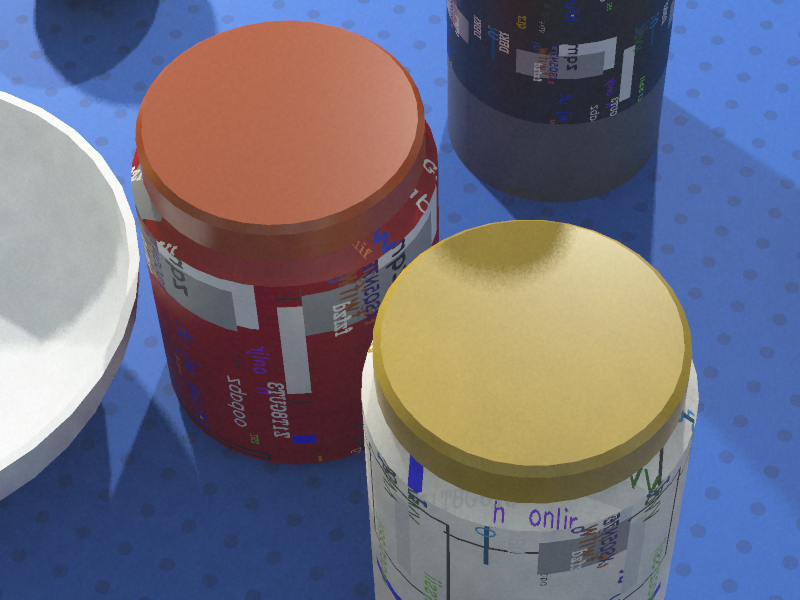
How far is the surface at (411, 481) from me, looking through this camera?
approx. 45.5 cm
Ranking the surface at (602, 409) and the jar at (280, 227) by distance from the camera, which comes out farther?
the jar at (280, 227)
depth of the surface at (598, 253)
approx. 47.2 cm
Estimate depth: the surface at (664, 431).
approx. 44.7 cm
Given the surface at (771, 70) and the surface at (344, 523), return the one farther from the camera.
the surface at (771, 70)
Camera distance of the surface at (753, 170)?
approx. 67.9 cm
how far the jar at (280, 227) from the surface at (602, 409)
approx. 11.7 cm
